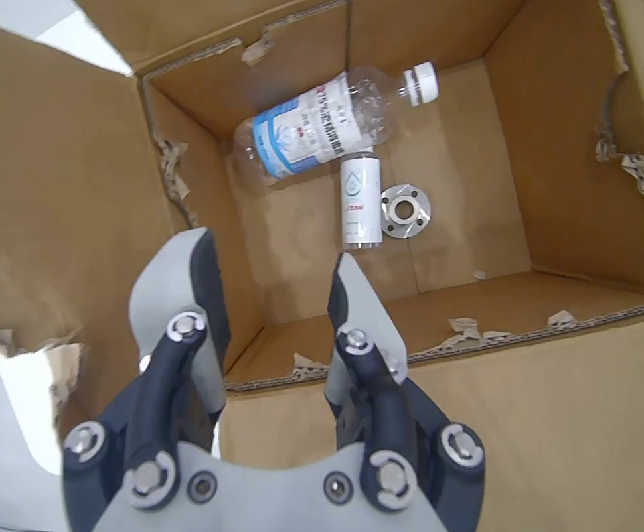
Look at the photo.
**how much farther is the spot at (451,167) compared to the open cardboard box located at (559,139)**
Estimated 8.5 centimeters.

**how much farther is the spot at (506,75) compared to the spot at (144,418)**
Estimated 23.8 centimeters.

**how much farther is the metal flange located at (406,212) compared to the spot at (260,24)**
Estimated 14.0 centimeters.

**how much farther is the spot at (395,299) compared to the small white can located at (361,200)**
Estimated 5.3 centimeters.

